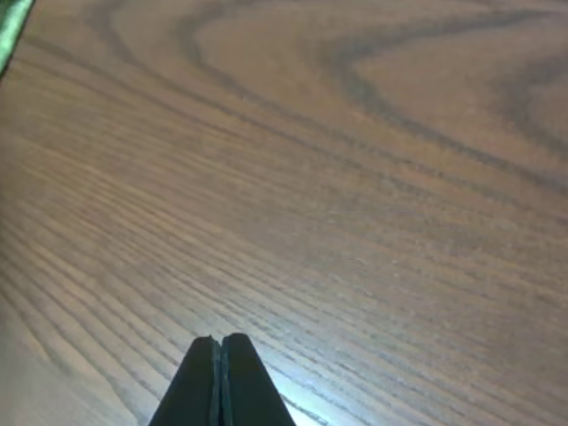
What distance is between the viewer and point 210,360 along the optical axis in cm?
8.1

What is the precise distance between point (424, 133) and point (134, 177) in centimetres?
18.7

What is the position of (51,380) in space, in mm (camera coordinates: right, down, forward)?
(-165, 120, 340)

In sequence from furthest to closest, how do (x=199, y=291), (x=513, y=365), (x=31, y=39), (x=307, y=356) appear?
(x=31, y=39) > (x=199, y=291) > (x=307, y=356) > (x=513, y=365)

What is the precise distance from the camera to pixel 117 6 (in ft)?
1.177

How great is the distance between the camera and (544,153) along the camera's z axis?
0.242 meters

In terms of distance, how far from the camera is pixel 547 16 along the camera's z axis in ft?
0.814

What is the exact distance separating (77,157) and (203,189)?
4.61 inches

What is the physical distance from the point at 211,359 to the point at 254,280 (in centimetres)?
20.8

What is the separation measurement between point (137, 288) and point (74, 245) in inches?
2.62

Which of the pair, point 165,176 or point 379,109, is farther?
point 165,176

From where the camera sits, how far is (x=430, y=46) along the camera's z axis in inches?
10.52

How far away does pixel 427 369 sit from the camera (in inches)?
9.85

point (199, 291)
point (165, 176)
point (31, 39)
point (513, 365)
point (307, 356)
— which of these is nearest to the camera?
point (513, 365)

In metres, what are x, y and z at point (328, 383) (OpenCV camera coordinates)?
(0.022, 0.088, 0.267)

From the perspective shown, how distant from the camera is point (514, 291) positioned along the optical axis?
0.240 m

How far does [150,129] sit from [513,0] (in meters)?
0.222

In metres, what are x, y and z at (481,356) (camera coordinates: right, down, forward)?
(0.088, 0.064, 0.242)

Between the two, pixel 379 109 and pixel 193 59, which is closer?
pixel 379 109

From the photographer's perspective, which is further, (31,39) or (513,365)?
(31,39)

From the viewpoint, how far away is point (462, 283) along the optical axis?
24.9 centimetres

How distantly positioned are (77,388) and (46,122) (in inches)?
8.01

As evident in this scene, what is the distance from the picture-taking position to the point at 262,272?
0.944 feet
